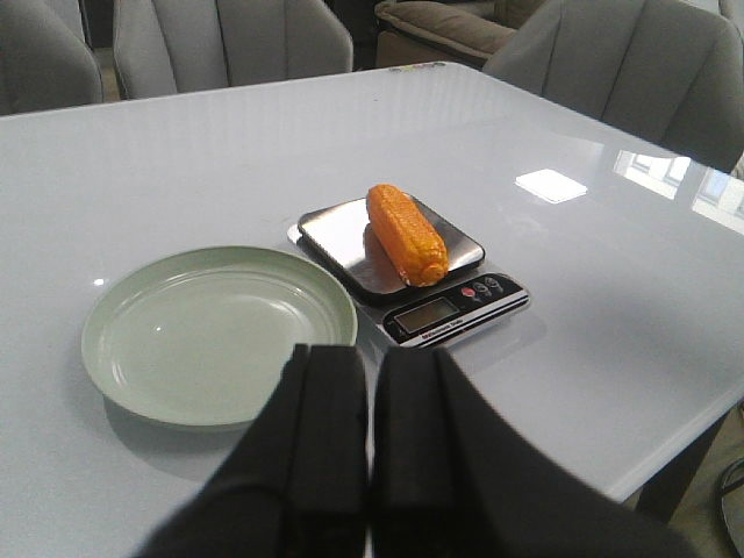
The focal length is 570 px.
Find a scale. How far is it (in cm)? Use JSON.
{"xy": [477, 295], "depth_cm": 49.3}
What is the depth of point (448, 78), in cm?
107.5
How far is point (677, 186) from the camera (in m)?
0.77
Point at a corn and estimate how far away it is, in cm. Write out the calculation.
Position in the image: (414, 247)
Edges: (384, 247), (428, 220)
Size in pixels = √((428 − 384)² + (247 − 220)²) = 52 px
True size ≈ 4.3 cm
Depth = focal length × true size ÷ size in pixels = 570 × 4.3 ÷ 52 = 47.1 cm
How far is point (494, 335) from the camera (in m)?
0.49
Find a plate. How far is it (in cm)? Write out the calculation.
Position in the image: (190, 340)
Edges: (116, 402), (305, 260)
Size in pixels = √((305 − 116)² + (402 − 260)²) = 236 px
True size ≈ 19.0 cm
Depth = focal length × true size ÷ size in pixels = 570 × 19.0 ÷ 236 = 45.9 cm
